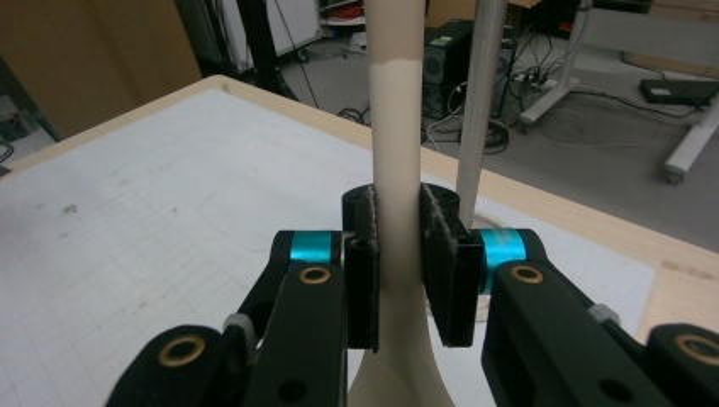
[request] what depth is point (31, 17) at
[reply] 147.6 cm
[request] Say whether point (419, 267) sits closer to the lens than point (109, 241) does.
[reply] Yes
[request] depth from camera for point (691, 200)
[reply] 127.1 cm
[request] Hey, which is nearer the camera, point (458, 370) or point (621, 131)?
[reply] Point (458, 370)
